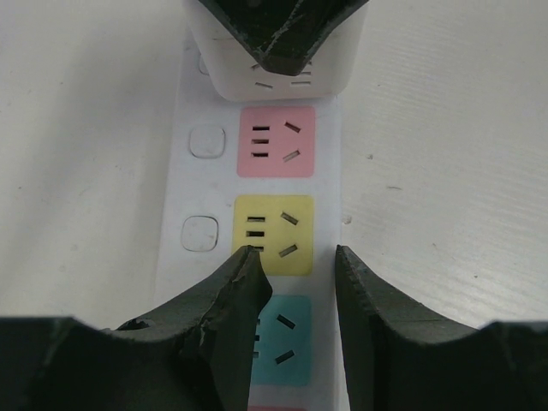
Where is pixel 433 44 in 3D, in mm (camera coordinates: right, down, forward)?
(79, -79, 177)

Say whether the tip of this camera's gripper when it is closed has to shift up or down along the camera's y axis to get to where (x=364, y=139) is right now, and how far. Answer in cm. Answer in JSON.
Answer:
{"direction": "up", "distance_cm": 4.8}

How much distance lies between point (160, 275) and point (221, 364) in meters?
0.085

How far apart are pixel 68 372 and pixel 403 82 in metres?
0.176

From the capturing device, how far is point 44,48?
0.196m

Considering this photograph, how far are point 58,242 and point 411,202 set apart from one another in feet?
0.524

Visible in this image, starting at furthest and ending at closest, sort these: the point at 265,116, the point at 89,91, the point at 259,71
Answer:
the point at 89,91
the point at 265,116
the point at 259,71

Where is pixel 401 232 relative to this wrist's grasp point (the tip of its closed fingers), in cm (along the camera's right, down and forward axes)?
(4.2, -0.7, 1.0)

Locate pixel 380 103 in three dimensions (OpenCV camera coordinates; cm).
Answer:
(5.1, -4.9, 17.3)

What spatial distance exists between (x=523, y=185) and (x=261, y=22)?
135 millimetres

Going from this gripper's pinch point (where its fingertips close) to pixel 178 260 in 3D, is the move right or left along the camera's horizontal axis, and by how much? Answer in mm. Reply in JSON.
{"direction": "left", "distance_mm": 52}

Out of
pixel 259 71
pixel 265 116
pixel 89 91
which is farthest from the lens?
pixel 89 91

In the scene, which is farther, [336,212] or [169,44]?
[169,44]

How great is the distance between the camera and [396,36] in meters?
0.181

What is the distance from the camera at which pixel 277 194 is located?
157 mm

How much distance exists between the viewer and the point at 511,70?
0.551 feet

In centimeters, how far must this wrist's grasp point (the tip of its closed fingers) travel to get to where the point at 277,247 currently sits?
1.2

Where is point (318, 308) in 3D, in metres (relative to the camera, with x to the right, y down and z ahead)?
(0.018, 0.040, 0.146)

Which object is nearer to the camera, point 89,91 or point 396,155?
point 396,155

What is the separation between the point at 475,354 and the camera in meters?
0.032

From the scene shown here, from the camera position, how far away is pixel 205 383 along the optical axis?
6.8cm

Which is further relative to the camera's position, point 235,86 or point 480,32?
point 480,32

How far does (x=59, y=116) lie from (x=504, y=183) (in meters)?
0.212

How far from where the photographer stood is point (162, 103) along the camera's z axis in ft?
0.603

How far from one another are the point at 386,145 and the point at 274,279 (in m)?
0.079

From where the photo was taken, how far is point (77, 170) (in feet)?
0.597

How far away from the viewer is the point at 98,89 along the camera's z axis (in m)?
0.189
